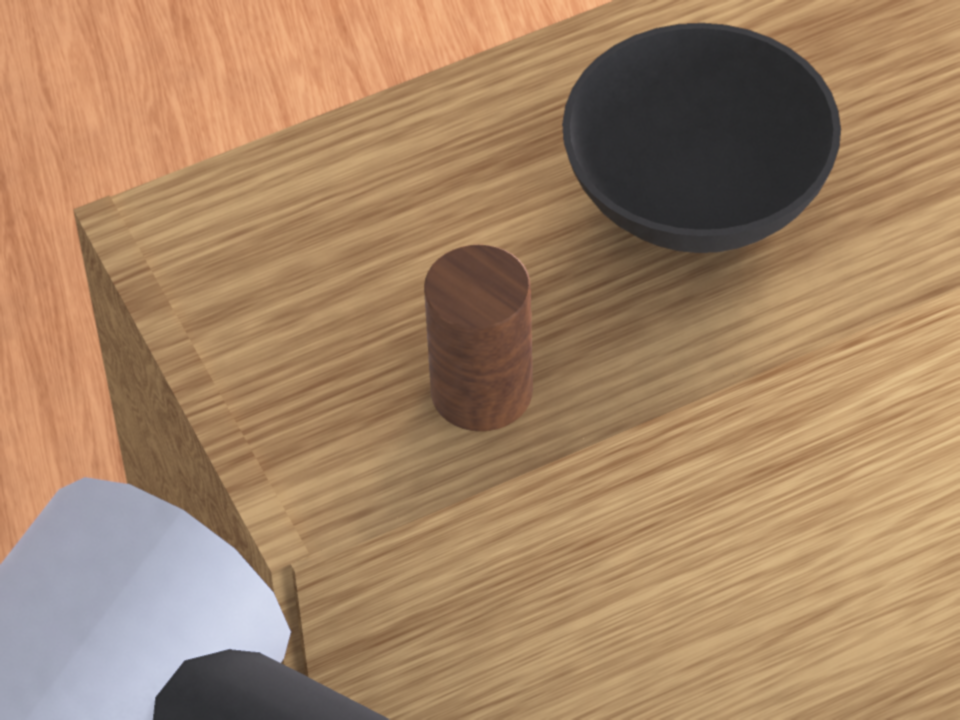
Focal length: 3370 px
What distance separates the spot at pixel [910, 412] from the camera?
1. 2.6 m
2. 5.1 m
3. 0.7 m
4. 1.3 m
4
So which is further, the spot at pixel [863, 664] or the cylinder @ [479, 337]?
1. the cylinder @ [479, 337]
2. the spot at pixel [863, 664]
2
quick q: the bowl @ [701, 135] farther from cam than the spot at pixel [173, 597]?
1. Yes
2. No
1
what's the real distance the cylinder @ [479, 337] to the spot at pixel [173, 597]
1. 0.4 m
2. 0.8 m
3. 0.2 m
3
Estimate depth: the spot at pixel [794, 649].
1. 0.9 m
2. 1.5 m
2
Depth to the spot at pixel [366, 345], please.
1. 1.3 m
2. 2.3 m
1
